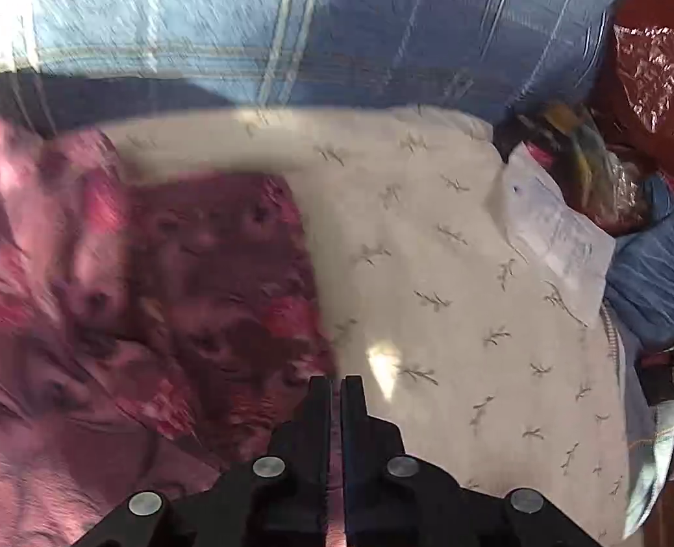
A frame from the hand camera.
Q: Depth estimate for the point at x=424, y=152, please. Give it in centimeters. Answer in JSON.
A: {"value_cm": 35.5}
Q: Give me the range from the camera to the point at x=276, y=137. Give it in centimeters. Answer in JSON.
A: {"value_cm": 29.6}
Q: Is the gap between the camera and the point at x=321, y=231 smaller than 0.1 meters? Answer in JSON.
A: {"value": false}
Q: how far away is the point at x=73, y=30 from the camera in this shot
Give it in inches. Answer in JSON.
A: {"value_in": 6.2}
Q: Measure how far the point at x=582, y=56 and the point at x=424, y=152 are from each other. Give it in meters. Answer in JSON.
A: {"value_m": 0.209}
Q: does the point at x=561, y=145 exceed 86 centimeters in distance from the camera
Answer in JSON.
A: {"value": false}
